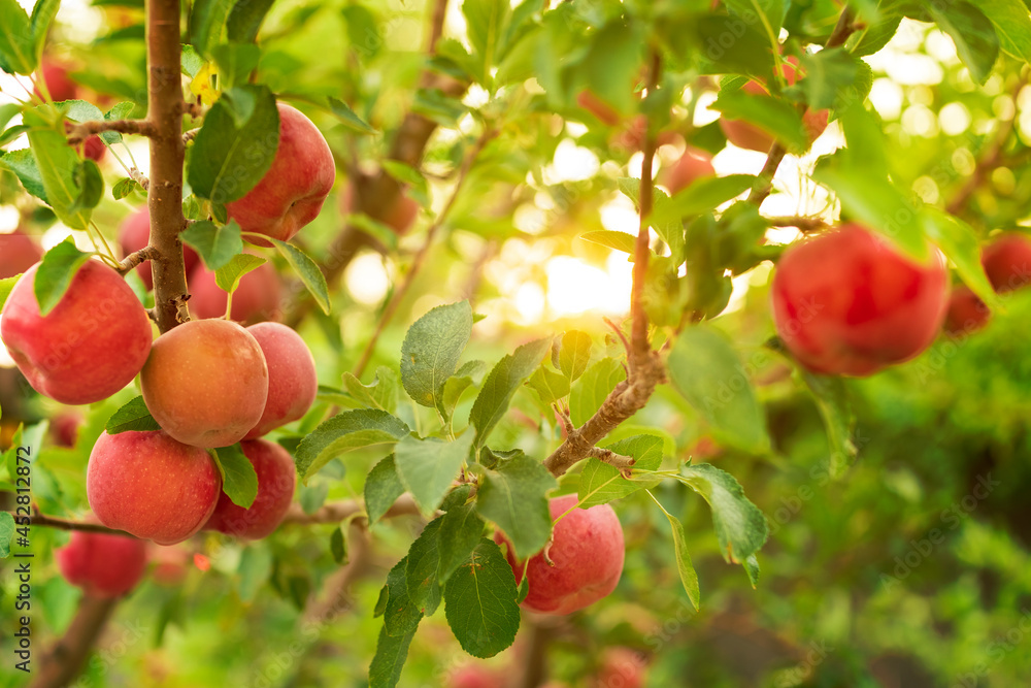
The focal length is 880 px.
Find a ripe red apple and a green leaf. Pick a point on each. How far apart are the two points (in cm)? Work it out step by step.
Ripe red apple: at (856, 302), depth ≈ 37.9 cm
Green leaf: at (718, 388), depth ≈ 36.0 cm
Gap in the image plane ≈ 7.4 cm
Depth gap = 37.9 - 36.0 = 1.9 cm
Distance = √(gap in the image plane² + depth gap²) = √(7.4² + 1.9²) = 7.6 cm
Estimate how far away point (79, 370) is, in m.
0.46
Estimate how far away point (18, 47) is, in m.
0.46
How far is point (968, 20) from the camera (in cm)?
44.9
